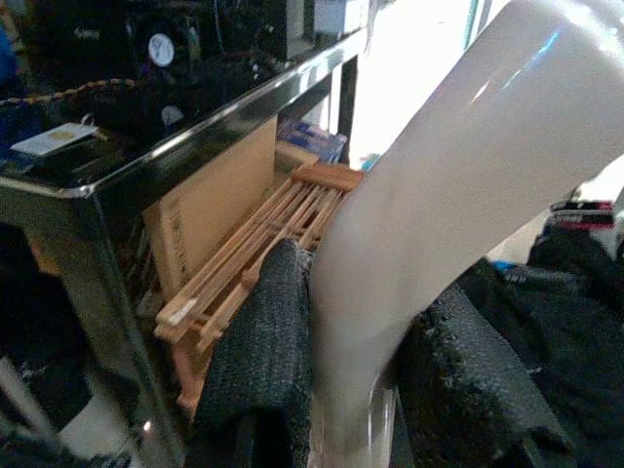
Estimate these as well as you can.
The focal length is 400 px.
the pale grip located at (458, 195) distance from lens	6.0 centimeters
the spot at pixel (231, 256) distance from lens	71.3 centimeters
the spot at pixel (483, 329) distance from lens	6.7 centimeters
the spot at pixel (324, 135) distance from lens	120.7 centimeters
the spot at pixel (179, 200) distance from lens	60.4 centimeters
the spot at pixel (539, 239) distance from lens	111.9 centimeters
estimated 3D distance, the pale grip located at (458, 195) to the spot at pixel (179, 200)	58.9 centimeters
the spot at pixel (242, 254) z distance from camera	72.2 centimeters
